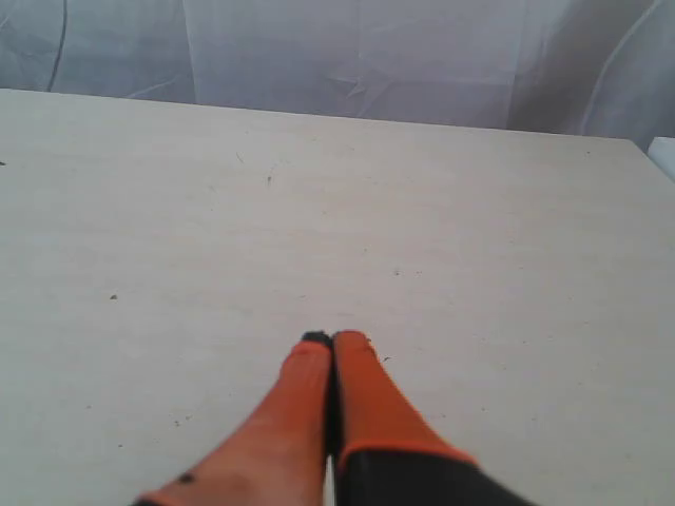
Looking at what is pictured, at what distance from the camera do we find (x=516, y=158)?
0.595 m

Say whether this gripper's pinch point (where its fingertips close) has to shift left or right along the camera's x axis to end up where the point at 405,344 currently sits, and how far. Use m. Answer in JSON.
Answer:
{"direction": "right", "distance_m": 0.047}

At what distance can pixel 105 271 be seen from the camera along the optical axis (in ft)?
1.283

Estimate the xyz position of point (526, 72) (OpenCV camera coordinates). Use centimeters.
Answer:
(26.2, -21.9, 71.8)

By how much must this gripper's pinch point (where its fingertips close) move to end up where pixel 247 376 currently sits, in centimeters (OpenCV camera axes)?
(-5.4, 5.7, 20.0)

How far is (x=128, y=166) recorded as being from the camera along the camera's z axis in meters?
0.526

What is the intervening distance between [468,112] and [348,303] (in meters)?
0.484

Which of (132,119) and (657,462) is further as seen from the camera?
(132,119)

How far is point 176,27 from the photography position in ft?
2.414

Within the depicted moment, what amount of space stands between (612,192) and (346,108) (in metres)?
0.390

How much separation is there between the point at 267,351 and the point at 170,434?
0.250ft

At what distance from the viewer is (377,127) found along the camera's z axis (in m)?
0.646

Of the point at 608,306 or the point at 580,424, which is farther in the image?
the point at 608,306

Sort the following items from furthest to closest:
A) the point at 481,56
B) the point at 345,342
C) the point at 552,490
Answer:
the point at 481,56
the point at 552,490
the point at 345,342

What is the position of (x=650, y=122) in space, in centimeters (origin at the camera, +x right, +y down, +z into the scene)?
(44.0, -15.3, 73.6)

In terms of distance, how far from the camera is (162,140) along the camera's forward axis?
57.7cm

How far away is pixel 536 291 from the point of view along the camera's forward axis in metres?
0.404

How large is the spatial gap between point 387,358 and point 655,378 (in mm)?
173

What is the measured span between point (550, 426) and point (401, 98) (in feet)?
1.824

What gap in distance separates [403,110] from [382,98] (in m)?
0.036

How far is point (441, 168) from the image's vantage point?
0.567 meters

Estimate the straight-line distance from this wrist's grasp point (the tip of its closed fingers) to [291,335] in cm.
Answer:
23.4

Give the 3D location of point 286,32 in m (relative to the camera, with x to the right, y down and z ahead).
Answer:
(-0.069, -0.277, 0.725)

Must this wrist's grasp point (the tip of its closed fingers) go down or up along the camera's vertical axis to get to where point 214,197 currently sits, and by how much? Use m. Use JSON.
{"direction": "up", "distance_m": 0.064}

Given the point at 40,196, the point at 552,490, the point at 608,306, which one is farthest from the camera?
the point at 40,196

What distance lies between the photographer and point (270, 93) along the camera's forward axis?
0.779 m

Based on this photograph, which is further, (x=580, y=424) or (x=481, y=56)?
(x=481, y=56)
